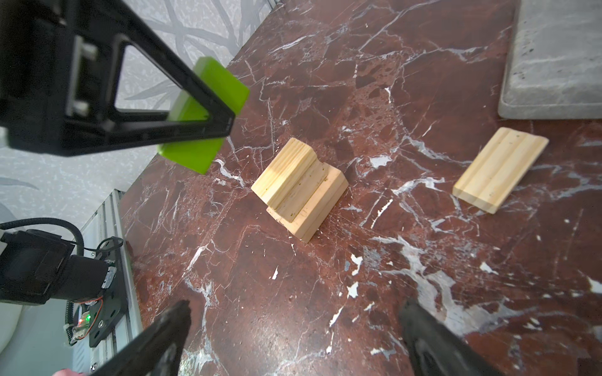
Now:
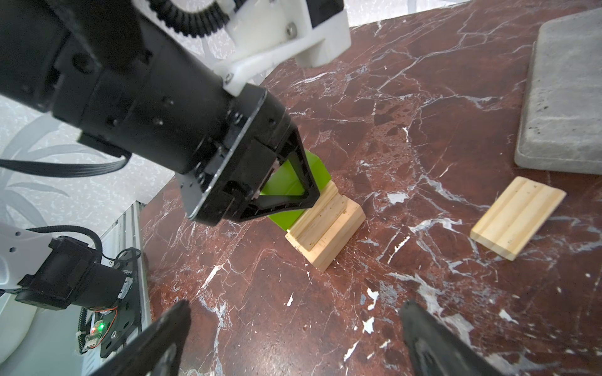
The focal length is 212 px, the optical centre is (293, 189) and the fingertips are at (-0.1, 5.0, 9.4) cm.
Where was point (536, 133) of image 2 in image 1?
[521, 78]
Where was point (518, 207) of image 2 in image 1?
[501, 159]
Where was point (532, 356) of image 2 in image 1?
[511, 303]
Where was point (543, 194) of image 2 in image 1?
[525, 144]
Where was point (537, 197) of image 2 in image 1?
[520, 146]
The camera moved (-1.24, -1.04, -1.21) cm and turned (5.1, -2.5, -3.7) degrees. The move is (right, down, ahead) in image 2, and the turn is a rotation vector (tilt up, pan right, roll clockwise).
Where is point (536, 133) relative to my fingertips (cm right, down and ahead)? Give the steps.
In image 1: (521, 78)
Lens distortion: small, but non-square pixels can throw off triangulation
Depth ≈ 16.8 cm
Right of the camera ≈ 19.4 cm
Down from the camera ≈ -4.2 cm
From the fingertips = (right, down, depth) - fingertips = (19.4, -4.2, 16.8) - (-0.1, 5.0, 9.4) = (19.5, -9.2, 7.4) cm
Between the fingers? no
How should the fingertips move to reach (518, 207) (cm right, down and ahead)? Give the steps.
In image 1: (501, 159)
Lens distortion: small, but non-square pixels can throw off triangulation
Depth ≈ 16.5 cm
Right of the camera = (x - centre x) × depth / focal length = (518 - 293) × 16.5 / 212 = 17.5 cm
Down from the camera = (y - centre y) × depth / focal length = (207 - 189) × 16.5 / 212 = 1.4 cm
From the fingertips = (right, down, depth) - fingertips = (17.5, 1.4, 16.5) - (-0.1, 5.0, 9.4) = (17.6, -3.6, 7.1) cm
Between the fingers? no
